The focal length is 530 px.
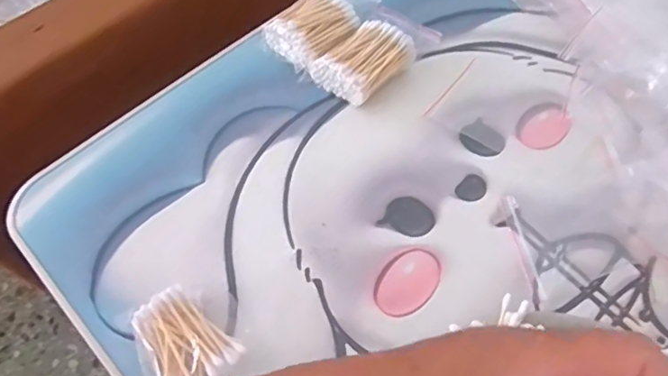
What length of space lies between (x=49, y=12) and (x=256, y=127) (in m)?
0.334

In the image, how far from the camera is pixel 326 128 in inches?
17.22

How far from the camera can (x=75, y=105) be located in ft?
2.065

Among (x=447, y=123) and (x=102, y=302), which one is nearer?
(x=102, y=302)

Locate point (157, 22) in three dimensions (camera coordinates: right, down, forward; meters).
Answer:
(-0.206, -0.194, 0.632)

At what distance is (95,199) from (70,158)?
55 millimetres

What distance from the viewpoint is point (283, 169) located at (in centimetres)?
42.0

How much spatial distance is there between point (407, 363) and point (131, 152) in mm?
342

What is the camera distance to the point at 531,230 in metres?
0.370

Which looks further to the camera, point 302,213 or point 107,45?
point 107,45

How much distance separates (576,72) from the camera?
17.09 inches

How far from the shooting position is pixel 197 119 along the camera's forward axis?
1.496 feet

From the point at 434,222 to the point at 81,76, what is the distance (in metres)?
0.449

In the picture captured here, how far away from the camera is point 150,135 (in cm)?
44.9

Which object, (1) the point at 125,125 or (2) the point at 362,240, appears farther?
(1) the point at 125,125

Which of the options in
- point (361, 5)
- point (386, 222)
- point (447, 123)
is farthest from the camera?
point (361, 5)

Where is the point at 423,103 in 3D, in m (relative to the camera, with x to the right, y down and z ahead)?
(0.075, -0.071, 0.441)

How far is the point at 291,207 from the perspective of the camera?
1.314 feet

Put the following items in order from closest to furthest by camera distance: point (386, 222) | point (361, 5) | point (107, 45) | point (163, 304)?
point (163, 304)
point (386, 222)
point (361, 5)
point (107, 45)

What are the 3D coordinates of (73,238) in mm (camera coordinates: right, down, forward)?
(-191, 37, 405)

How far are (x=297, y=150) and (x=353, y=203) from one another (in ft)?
0.227

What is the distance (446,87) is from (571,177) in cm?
12.9

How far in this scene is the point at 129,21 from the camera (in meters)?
0.613
